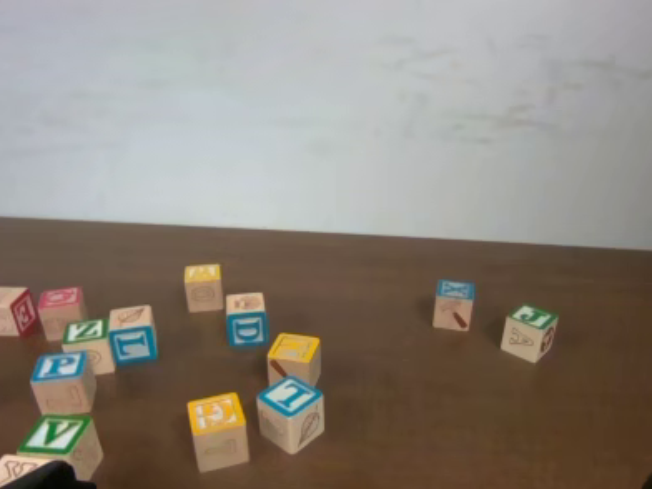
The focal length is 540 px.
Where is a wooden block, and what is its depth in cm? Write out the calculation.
Position in the image: (213, 413)
Endpoints: (212, 397), (226, 466)
Apparent size = √((226 - 212)² + (466 - 397)²) = 70 px
True size ≈ 4.2 cm
Distance from the camera = focal length × true size / apparent size = 540 × 4.2 / 70 = 32.4 cm
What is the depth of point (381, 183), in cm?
60.5
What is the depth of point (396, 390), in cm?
39.3
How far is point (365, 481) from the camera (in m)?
0.319
